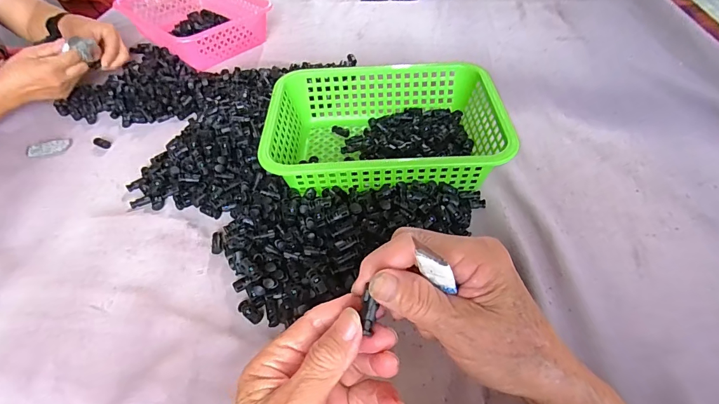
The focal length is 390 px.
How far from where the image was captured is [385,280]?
0.657 feet

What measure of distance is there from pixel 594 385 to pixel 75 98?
0.84m

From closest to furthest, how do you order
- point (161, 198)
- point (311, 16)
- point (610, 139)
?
point (161, 198) → point (610, 139) → point (311, 16)

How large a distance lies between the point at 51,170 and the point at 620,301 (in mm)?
758

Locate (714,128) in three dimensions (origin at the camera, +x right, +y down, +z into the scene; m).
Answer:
(0.513, -0.106, 0.566)

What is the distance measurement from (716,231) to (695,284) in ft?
0.31

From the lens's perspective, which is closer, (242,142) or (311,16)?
(242,142)

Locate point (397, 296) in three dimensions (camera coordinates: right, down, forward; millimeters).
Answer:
(20, 49, 201)

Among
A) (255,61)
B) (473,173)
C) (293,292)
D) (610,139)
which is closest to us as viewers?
(293,292)

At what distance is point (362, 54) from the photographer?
0.77m

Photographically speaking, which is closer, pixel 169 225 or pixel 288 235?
pixel 288 235

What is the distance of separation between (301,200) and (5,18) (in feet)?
2.85

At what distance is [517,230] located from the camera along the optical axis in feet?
1.48

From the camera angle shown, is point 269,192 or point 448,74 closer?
point 269,192

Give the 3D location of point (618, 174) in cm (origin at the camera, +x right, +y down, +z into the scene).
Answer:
(34.0, -3.6, 51.5)

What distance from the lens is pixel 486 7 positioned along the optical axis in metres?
0.92

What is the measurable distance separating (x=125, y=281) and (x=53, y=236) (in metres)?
0.14

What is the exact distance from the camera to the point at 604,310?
1.277 ft

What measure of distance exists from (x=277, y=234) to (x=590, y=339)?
329 millimetres

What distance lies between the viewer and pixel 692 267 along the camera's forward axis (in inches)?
16.57

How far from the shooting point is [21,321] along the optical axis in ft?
1.28

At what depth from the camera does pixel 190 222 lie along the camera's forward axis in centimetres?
48.4

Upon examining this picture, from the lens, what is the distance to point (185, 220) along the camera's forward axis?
1.596ft
